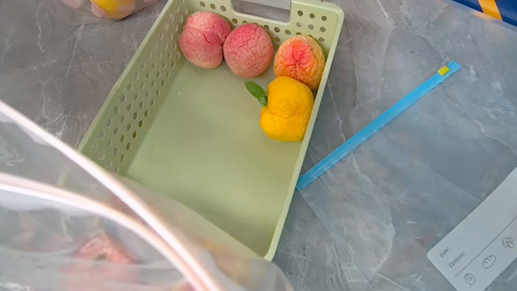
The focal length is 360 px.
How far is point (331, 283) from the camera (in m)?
0.359
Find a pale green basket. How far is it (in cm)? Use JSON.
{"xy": [174, 133], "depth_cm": 44.7}
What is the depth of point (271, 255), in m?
0.292
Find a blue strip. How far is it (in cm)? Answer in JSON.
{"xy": [438, 79], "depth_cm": 46.1}
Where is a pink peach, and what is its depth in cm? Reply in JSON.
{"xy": [249, 43], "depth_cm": 43.4}
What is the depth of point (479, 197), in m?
0.390
